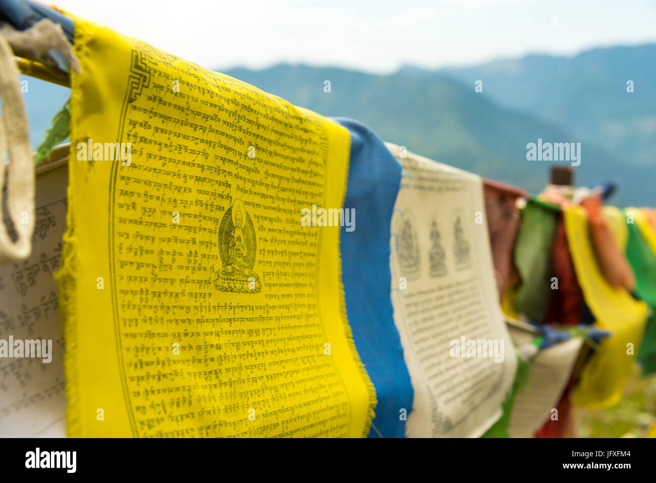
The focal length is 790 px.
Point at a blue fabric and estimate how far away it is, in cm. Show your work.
Pixel: (374, 275)
Opposite edges: (359, 122), (387, 435)
Size in pixels = √((387 - 359)² + (435 - 122)²) = 314 px
Actual size ≈ 24.9 cm
Distance = focal length · actual size / size in pixels = 790 · 24.9 / 314 = 62.6 cm
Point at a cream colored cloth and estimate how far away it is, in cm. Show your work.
Pixel: (446, 301)
Opposite edges: (427, 159), (465, 436)
Size in pixels = √((465 - 427)² + (436 - 159)²) = 280 px
Actual size ≈ 26.8 cm
Distance = focal length · actual size / size in pixels = 790 · 26.8 / 280 = 75.6 cm
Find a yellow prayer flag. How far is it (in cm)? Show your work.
Pixel: (202, 257)
Opposite edges: (140, 41), (251, 434)
Size in pixels = √((251 - 140)² + (434 - 41)²) = 408 px
Actual size ≈ 24.3 cm
Distance = focal length · actual size / size in pixels = 790 · 24.3 / 408 = 47.1 cm
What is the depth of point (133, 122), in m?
0.44
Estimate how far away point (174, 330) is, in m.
0.46
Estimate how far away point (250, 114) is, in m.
0.51
